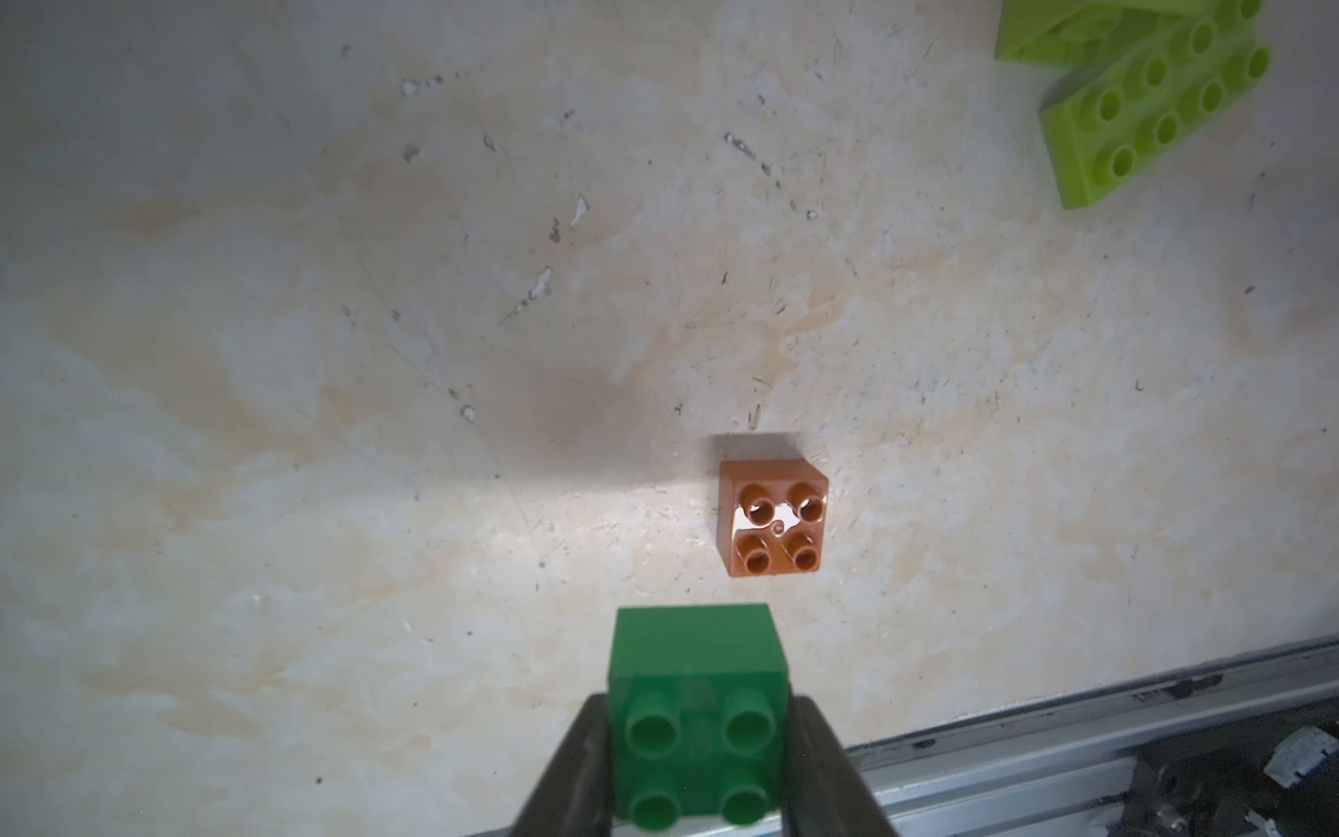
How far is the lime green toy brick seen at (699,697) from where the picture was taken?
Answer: 79 mm
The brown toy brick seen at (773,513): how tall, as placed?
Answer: 22 mm
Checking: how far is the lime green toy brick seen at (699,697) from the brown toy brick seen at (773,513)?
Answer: 71 mm
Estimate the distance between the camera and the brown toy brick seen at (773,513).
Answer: 142 mm
